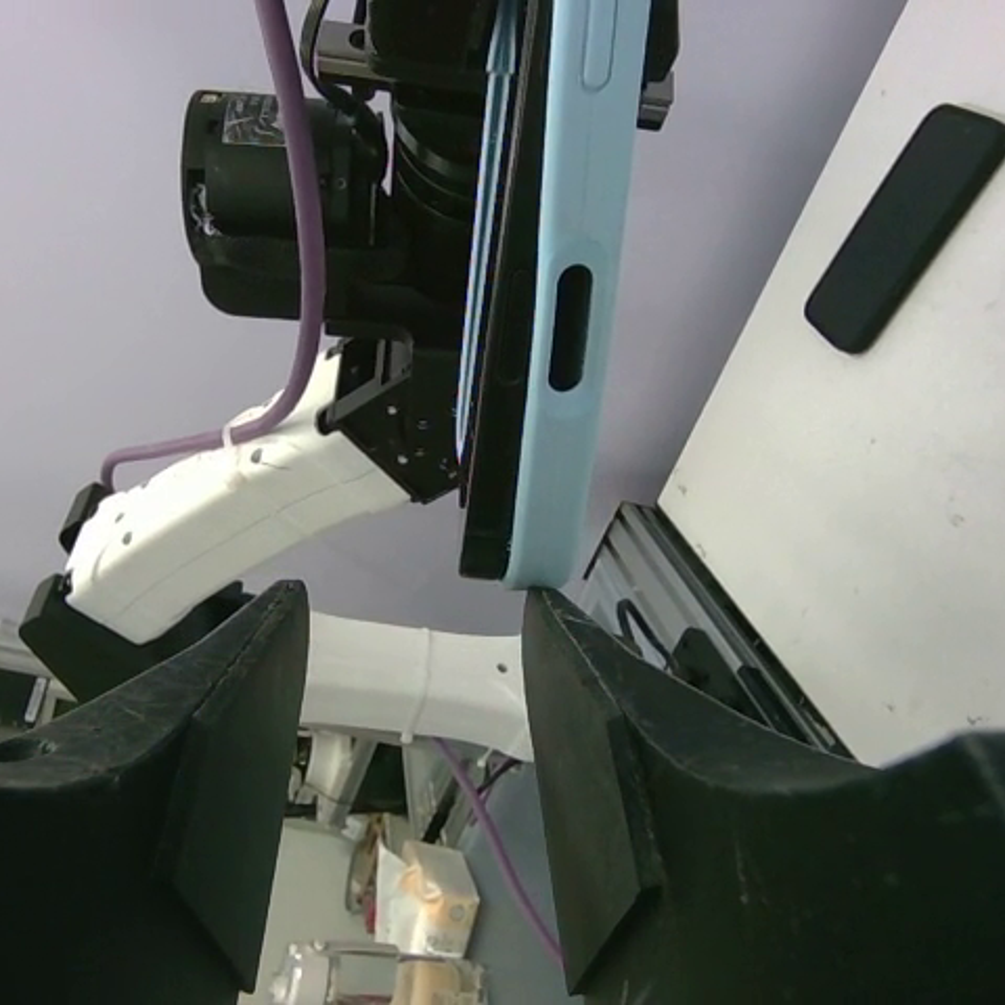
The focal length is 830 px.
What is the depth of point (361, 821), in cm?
307.7
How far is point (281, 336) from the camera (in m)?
0.677
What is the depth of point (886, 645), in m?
0.455
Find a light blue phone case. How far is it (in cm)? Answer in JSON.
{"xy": [595, 63], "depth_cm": 9.8}
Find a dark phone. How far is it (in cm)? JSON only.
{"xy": [959, 147], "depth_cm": 47.8}
